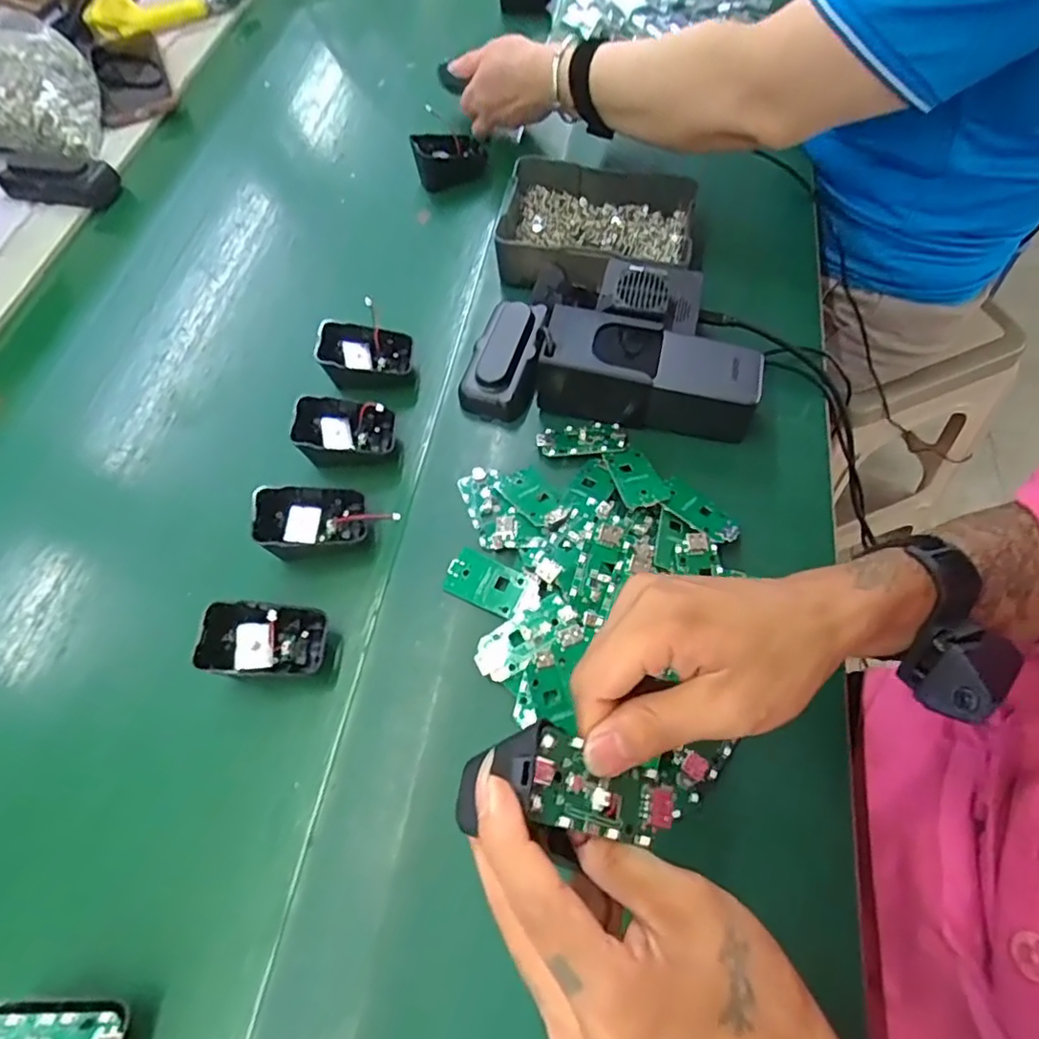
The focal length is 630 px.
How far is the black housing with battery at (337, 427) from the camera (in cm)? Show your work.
Opposite edges: (289, 435), (397, 442)
Real size ~ 7.9 cm
Apparent size = sqrt((397 - 289)**2 + (442 - 435)**2) = 108 px
Distance = focal length * real size / apparent size = 630 * 7.9 / 108 = 46.1 cm
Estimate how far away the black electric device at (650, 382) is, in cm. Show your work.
Opposite edges: (539, 355), (760, 398)
Real size ~ 16.4 cm
Apparent size = sqrt((760 - 539)**2 + (398 - 355)**2) = 225 px
Distance = focal length * real size / apparent size = 630 * 16.4 / 225 = 45.9 cm
